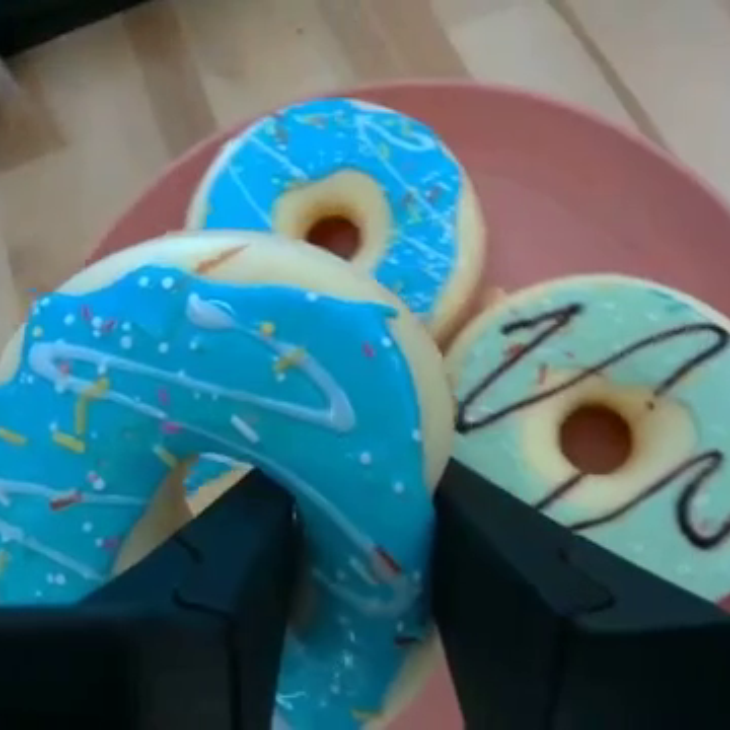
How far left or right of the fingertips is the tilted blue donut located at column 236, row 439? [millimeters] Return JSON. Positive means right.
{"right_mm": -19}
